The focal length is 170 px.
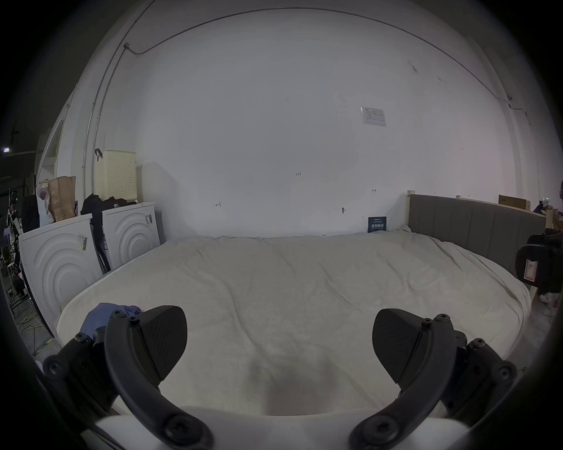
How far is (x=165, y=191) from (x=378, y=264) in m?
1.67

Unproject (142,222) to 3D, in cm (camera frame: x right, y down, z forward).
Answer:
(-109.1, -2.7, 101.2)

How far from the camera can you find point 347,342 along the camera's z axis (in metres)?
0.30

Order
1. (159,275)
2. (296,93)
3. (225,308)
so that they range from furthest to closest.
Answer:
(296,93), (159,275), (225,308)

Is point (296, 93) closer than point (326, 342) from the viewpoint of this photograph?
No

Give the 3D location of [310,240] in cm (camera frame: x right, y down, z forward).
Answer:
(18.5, 9.4, 108.0)

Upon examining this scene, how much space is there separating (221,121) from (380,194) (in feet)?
4.62

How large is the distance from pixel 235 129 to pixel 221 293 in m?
1.17

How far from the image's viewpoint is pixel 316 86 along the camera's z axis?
102.3cm

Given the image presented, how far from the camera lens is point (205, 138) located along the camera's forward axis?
1.15 m

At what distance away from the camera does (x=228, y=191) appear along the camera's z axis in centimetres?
123.7

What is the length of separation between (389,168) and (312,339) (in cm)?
136.3

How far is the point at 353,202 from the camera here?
3.971 ft

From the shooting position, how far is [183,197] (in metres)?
1.26

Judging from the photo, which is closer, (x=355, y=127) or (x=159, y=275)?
(x=159, y=275)

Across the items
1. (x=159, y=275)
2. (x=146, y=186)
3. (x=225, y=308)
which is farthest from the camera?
(x=146, y=186)

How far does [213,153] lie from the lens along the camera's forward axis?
3.867 feet

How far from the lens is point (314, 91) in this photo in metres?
1.03

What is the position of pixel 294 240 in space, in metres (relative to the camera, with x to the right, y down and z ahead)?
(0.084, 0.097, 1.094)

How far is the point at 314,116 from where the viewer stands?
3.567ft

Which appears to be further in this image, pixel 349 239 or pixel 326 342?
pixel 349 239

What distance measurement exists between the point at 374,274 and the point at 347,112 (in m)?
1.21

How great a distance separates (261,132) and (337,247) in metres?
0.98
